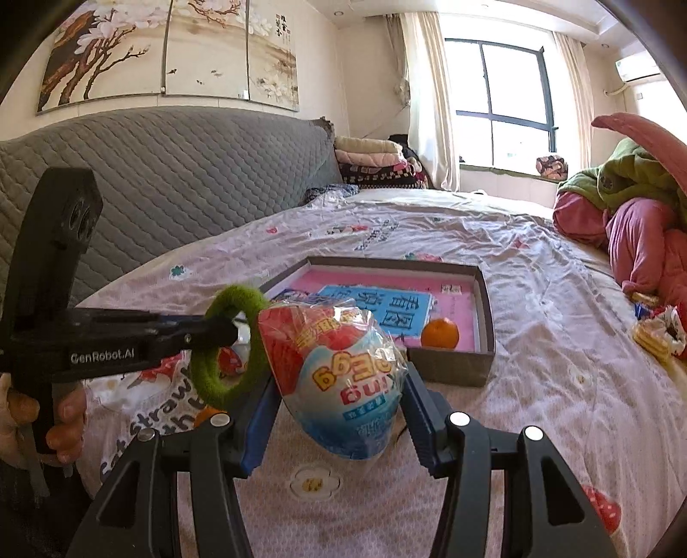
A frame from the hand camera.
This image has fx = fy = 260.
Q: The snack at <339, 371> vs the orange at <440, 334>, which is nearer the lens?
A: the snack
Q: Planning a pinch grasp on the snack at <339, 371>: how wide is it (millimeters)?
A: 50 millimeters
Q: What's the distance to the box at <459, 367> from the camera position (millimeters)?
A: 205 millimeters
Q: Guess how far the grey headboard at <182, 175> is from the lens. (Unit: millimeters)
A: 722 millimeters
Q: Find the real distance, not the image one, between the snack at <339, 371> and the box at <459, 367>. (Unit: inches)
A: 6.2 inches
